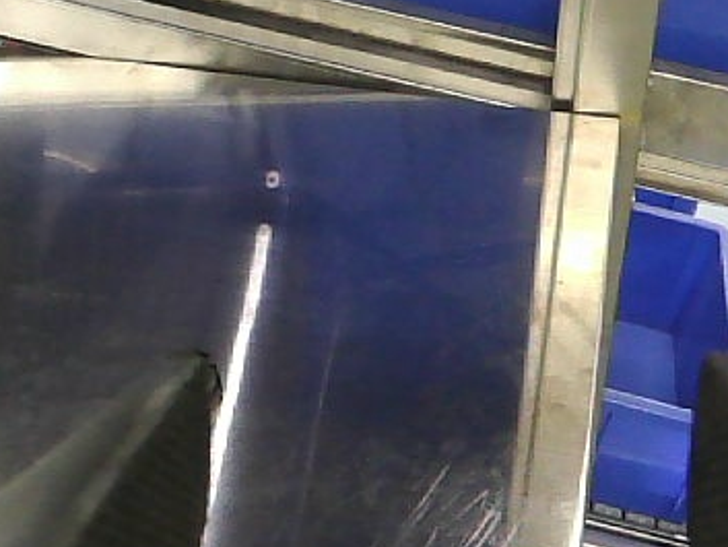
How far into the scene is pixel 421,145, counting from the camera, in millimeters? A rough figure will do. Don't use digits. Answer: Six hundred fifty-seven millimetres
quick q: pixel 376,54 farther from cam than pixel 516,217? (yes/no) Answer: Yes
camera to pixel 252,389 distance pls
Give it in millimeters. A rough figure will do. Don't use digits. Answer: Four hundred eighty-nine millimetres
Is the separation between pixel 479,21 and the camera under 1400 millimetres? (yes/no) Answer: Yes
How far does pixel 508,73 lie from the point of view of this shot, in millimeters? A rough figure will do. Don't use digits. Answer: Seven hundred twenty-five millimetres
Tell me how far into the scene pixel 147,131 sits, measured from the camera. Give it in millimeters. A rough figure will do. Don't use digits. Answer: Six hundred seventy-two millimetres
